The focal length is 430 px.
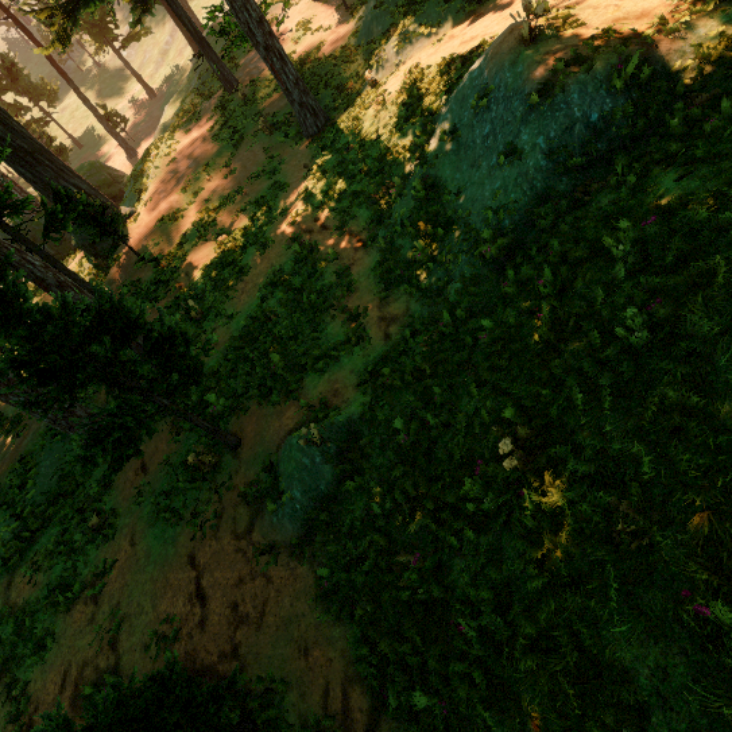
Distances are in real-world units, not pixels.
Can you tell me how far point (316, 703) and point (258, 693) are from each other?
1.16 meters

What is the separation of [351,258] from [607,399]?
9375mm

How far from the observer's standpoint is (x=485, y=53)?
10.2 meters

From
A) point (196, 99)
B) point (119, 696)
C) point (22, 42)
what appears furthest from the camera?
point (22, 42)

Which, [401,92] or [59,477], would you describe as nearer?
[59,477]

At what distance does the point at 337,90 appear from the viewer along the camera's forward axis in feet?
63.3

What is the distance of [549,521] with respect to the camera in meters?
4.54

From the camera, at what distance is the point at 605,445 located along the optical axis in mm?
4090

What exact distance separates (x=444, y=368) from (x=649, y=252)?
385cm

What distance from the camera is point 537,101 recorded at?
7.68 metres

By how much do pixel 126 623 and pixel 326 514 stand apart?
16.3 ft

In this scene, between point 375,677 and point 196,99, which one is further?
point 196,99

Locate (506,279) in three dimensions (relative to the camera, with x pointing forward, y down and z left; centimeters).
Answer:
(726, -148, -242)

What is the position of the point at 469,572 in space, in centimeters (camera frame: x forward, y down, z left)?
(562, 273, -139)

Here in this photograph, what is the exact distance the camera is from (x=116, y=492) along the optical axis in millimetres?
11594

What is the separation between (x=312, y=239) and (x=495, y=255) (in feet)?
25.3

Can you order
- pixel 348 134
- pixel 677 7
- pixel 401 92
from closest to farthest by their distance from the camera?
pixel 677 7 → pixel 401 92 → pixel 348 134

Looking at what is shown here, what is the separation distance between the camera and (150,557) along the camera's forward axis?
32.5ft

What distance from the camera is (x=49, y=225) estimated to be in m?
16.9

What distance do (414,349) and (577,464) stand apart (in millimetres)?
4734

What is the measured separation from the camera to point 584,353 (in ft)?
16.3

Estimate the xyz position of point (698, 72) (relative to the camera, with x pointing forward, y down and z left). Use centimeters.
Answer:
(668, -474, -538)
